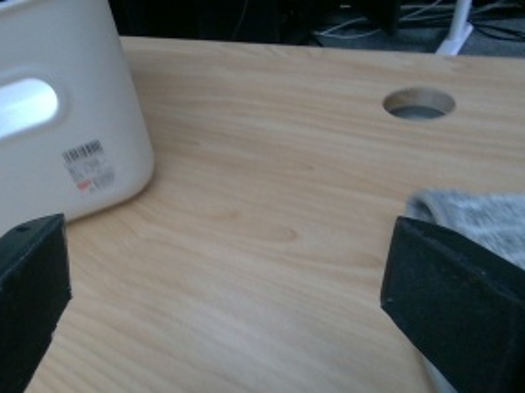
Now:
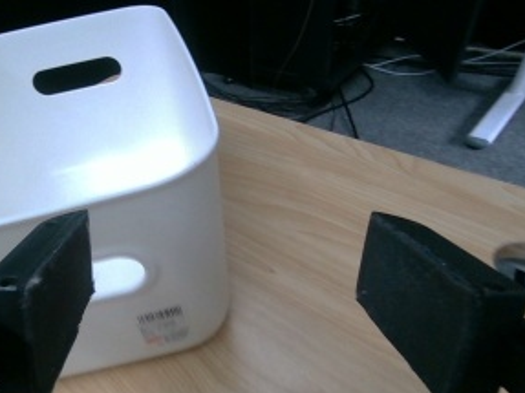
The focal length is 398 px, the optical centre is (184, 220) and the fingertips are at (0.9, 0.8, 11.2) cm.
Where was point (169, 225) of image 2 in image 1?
[66, 42]
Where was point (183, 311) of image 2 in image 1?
[104, 148]
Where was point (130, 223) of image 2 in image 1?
[31, 39]
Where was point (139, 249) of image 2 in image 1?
[46, 69]
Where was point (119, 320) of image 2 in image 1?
[46, 159]
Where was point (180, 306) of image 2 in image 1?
[99, 141]
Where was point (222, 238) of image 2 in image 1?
[126, 72]
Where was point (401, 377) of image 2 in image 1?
[305, 191]
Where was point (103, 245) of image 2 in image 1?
[9, 68]
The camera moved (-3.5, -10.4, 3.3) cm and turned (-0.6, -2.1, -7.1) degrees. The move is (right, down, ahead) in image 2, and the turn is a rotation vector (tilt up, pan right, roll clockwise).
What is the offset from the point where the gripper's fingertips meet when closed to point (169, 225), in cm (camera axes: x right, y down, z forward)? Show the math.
Same point in image 1: (66, 42)
Lens distortion: small
With the camera's turn undone = (66, 42) rotated by (0.6, 2.1, 7.1) degrees = (104, 26)
Disparity in y = 26 − 225 = -199 px
Pixels from centre = 26 − 220 = -194 px
Depth = (focal length × move down − pixels from centre × move ahead) / disparity = (398 × (-10.4) − (-194) × 3.3) / (-199) = (-4139.2 − (-640.2)) / (-199) = -3499 / (-199) = 17.6 cm
Right of the camera = (x − centre x) × depth / focal length = (169 − 184) × 17.6 / 398 = -0.7 cm
Down from the camera = (y − centre y) × depth / focal length = (225 − 220) × 17.6 / 398 = 0.2 cm
From the fingertips = (right, down, depth) − fingertips = (-0.7, 0.2, 17.6) − (0.9, 0.8, 11.2) = (-1.6, -0.6, 6.4) cm
Is that point where the fingertips would close? no
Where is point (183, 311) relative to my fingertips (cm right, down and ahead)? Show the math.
Same point in image 1: (104, 148)
Lens distortion: small
With the camera's turn undone = (104, 148) rotated by (0.6, 2.1, 7.1) degrees = (129, 136)
Disparity in y = 136 − 311 = -175 px
Pixels from centre = 136 − 220 = -84 px
Depth = (focal length × move down − pixels from centre × move ahead) / disparity = (398 × (-10.4) − (-84) × 3.3) / (-175) = (-4139.2 − (-277.2)) / (-175) = -3862 / (-175) = 22.1 cm
Right of the camera = (x − centre x) × depth / focal length = (183 − 184) × 22.1 / 398 = -0.1 cm
Down from the camera = (y − centre y) × depth / focal length = (311 − 220) × 22.1 / 398 = 5.1 cm
From the fingertips = (right, down, depth) − fingertips = (-0.1, 5.1, 22.1) − (0.9, 0.8, 11.2) = (-1.0, 4.3, 10.9) cm
Is that point where the fingertips would close? no
